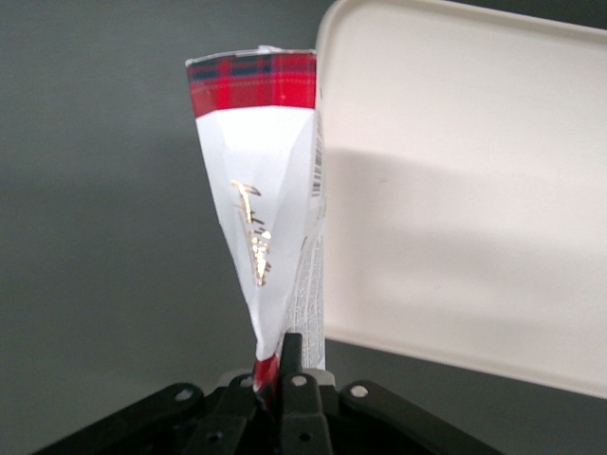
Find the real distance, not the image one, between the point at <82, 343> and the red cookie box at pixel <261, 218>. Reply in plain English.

313 millimetres or so.

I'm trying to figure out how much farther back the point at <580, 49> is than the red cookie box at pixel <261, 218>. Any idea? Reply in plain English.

About 145 millimetres.

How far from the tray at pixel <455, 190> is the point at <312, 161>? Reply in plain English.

Around 204 millimetres.

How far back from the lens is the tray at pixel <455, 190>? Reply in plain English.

285 millimetres or so.

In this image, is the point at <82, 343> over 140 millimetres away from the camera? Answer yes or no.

Yes

